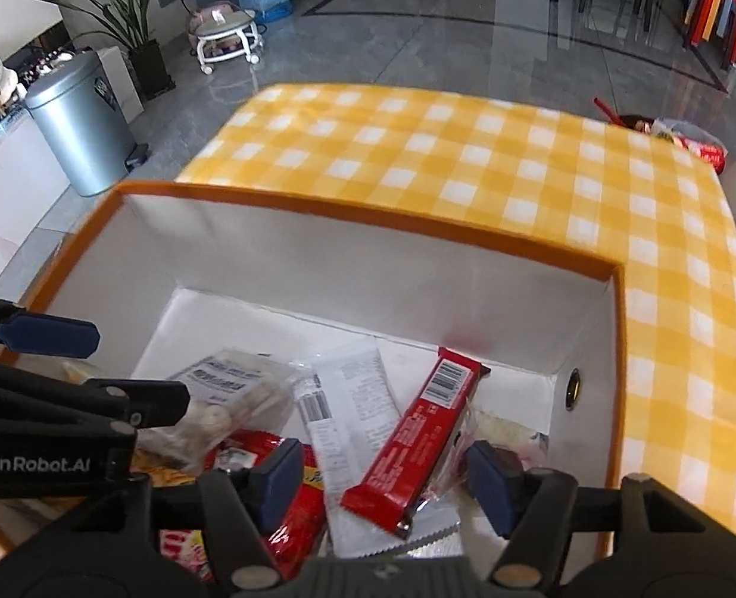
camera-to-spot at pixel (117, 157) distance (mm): 1097
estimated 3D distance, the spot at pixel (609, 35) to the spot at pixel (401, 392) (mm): 2246
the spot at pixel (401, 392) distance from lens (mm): 262
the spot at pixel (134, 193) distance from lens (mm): 241
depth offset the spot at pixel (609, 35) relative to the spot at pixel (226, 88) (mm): 253
